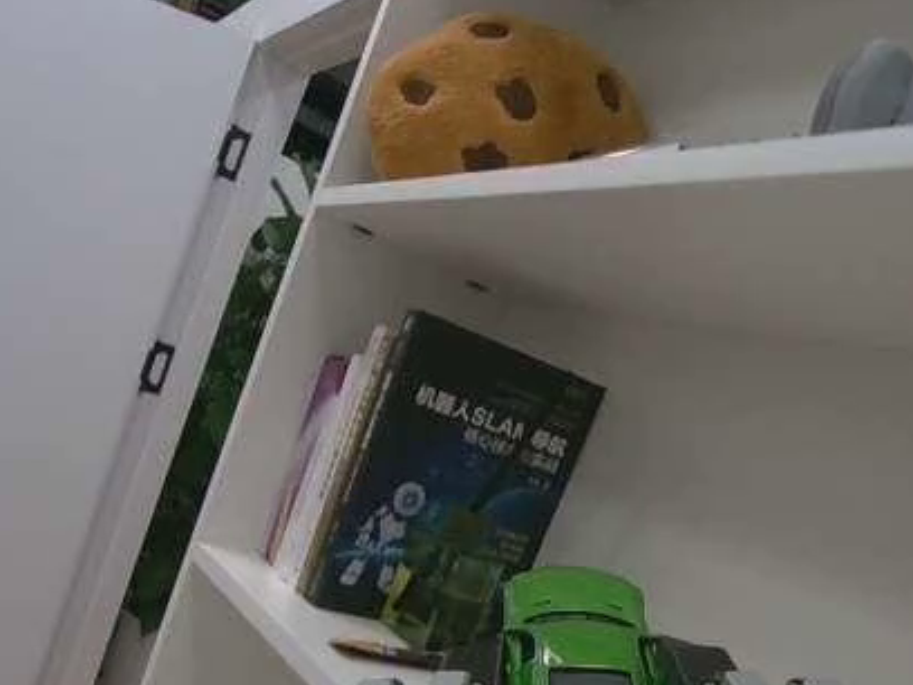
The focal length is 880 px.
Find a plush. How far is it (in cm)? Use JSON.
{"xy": [497, 90], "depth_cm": 74.8}
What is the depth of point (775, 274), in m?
0.52
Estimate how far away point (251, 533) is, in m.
0.84
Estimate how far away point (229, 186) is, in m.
2.14
